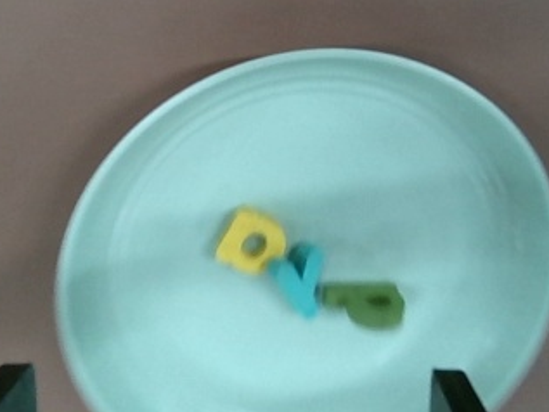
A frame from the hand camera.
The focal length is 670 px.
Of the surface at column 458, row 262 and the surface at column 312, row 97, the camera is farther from the surface at column 458, row 262.
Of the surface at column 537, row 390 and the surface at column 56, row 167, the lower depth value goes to the surface at column 56, row 167.
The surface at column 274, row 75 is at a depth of 243 millimeters.
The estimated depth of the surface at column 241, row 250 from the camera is 275 millimeters.
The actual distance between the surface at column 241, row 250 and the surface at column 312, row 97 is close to 69 millimeters.
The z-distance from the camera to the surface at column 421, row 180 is 275 millimeters.
